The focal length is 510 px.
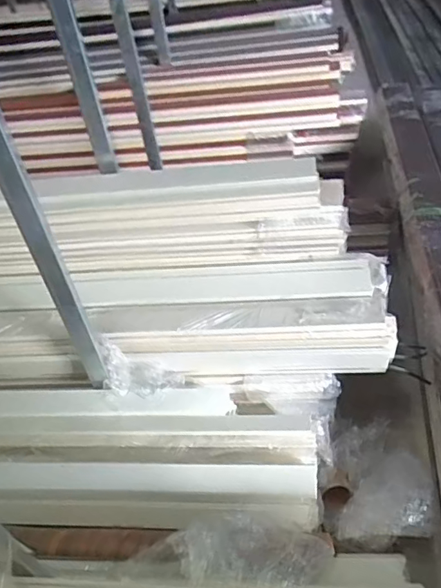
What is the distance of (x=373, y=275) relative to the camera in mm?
1384

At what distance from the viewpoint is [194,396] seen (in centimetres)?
128.2

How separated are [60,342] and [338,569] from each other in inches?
34.71

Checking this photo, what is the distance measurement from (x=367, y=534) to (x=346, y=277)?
2.234 ft

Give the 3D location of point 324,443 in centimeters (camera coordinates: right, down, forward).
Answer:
(24.4, 35.2, 114.5)

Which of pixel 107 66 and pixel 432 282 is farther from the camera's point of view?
pixel 107 66

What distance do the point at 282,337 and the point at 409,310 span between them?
24.41 inches

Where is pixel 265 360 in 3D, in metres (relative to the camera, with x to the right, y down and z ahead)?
(0.116, 0.174, 1.282)

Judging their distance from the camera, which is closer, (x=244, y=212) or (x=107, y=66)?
(x=244, y=212)

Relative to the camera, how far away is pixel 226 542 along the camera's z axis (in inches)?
40.14

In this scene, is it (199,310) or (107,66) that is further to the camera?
(107,66)

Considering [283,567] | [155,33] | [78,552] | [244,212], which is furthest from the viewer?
[155,33]

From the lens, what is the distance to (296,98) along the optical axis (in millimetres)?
2129

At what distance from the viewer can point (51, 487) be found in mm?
1158

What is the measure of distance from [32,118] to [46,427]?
5.061 ft

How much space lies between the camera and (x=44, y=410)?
4.306ft

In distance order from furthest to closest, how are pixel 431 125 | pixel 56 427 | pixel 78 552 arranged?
1. pixel 431 125
2. pixel 56 427
3. pixel 78 552

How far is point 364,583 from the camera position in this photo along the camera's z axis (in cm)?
95.8

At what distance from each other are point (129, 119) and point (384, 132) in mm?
1077

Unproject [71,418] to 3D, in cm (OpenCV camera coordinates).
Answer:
(-37.4, 31.7, 126.0)

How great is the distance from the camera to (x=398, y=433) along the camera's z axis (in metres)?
1.415

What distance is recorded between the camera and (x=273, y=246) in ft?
4.720

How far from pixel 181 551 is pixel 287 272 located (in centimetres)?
79.6
